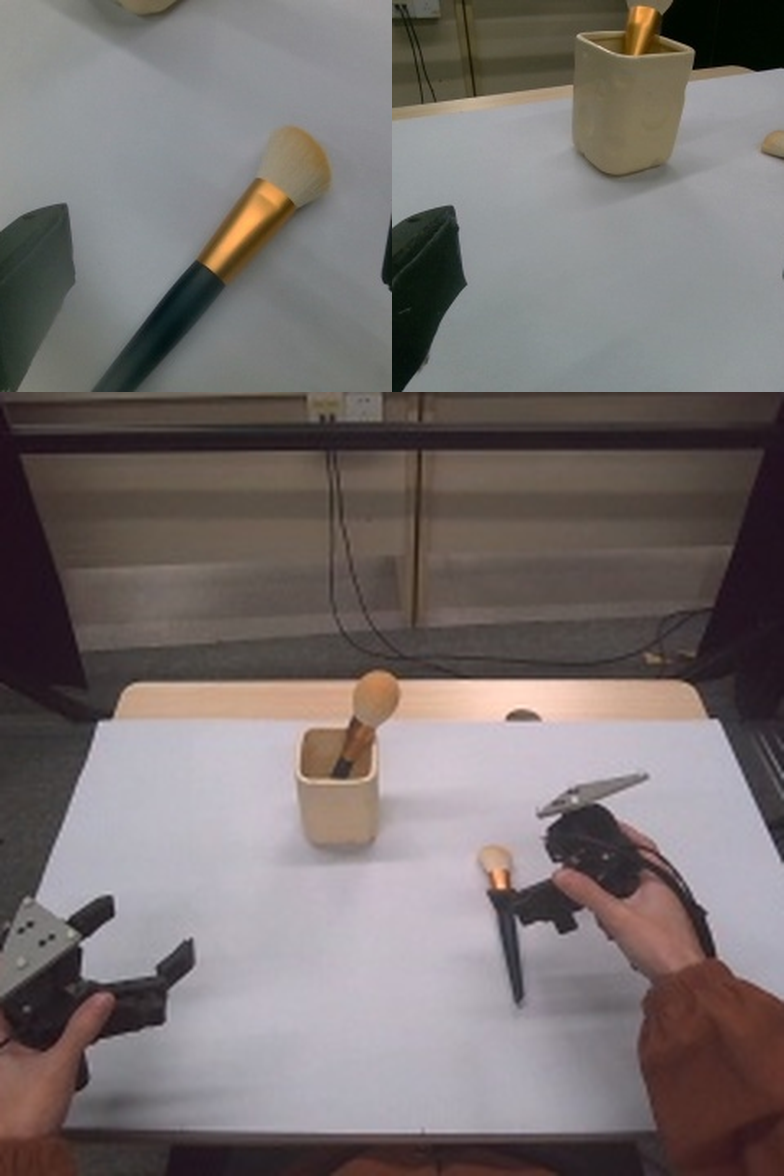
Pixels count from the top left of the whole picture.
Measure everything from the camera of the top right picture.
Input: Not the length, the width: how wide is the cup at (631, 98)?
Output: 9.6cm
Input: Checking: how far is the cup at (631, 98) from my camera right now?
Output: 27.5cm
